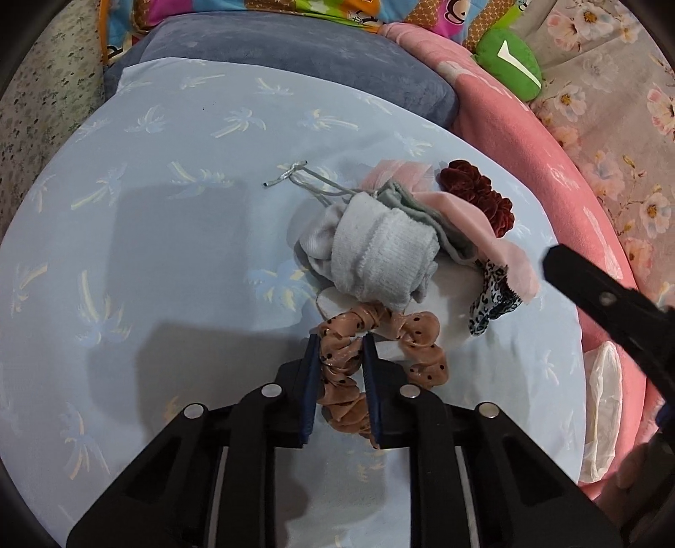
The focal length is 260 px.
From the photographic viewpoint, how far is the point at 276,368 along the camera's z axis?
0.118 meters

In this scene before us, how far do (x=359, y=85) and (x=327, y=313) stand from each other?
1.521 ft

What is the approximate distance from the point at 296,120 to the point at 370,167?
0.265 feet

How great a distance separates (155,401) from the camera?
8.9 cm

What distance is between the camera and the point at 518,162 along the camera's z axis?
414mm

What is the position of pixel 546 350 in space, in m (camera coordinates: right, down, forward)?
(0.209, 0.077, 0.198)

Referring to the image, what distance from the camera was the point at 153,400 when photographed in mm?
89

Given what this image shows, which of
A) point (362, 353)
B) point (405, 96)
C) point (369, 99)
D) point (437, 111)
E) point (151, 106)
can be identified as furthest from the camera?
point (437, 111)

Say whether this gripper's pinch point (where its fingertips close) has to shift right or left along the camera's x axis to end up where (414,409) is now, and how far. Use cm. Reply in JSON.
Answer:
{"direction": "right", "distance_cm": 2.2}

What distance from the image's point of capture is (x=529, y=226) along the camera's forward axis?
0.280 meters

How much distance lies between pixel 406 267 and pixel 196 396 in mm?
112

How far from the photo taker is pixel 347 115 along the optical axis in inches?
8.99

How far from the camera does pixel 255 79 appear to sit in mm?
217

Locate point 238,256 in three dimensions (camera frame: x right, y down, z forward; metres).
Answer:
(-0.058, -0.011, 0.134)

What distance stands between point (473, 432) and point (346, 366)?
0.214ft

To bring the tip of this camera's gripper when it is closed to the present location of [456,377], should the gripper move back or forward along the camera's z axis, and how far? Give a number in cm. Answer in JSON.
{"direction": "forward", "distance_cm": 1.9}

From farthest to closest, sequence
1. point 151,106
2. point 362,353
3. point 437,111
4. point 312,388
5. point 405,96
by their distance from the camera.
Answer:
point 437,111 > point 405,96 > point 151,106 > point 362,353 > point 312,388

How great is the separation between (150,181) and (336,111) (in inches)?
7.31

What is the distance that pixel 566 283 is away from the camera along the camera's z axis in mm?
78

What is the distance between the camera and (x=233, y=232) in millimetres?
138

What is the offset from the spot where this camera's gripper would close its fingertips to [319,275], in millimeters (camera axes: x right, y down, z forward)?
(-13, -35, 14)

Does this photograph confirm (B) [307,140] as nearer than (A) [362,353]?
No

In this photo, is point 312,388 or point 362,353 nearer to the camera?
point 312,388

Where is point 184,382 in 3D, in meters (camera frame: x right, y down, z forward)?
(-0.075, 0.051, 0.099)

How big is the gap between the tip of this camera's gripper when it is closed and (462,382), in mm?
89

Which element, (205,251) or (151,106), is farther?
(151,106)

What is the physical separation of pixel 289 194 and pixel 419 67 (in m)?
0.606
